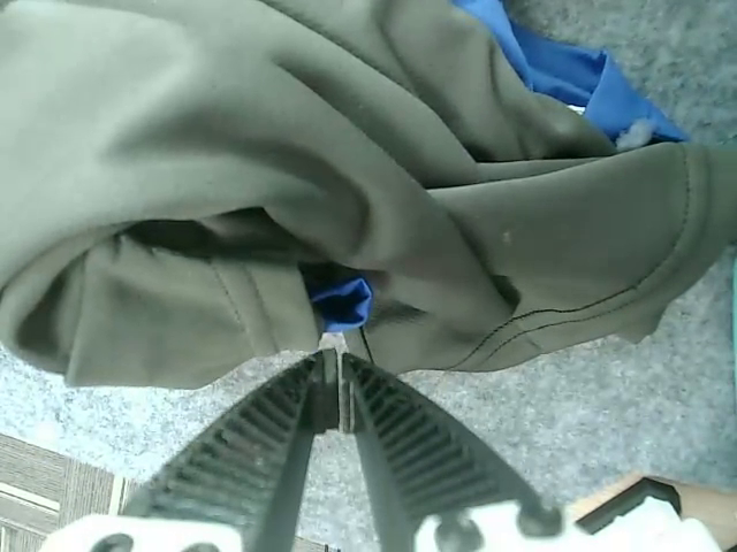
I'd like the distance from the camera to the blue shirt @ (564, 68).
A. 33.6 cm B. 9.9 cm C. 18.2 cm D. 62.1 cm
C. 18.2 cm
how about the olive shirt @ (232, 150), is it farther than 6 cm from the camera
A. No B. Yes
B. Yes
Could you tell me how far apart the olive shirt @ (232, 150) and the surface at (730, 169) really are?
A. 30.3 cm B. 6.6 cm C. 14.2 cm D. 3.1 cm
C. 14.2 cm
